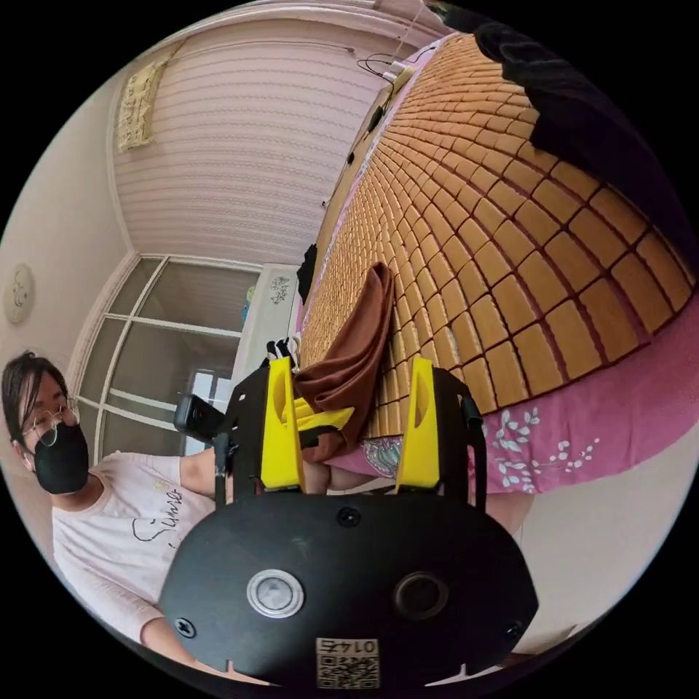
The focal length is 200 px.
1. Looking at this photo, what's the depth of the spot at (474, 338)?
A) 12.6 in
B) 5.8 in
B
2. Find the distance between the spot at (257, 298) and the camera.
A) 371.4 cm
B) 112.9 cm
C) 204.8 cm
C
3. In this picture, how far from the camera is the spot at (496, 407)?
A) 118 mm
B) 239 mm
A
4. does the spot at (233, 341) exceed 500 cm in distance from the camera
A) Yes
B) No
B
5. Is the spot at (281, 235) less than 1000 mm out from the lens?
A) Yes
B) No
B
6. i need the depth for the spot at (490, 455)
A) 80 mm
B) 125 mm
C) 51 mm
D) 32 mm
B
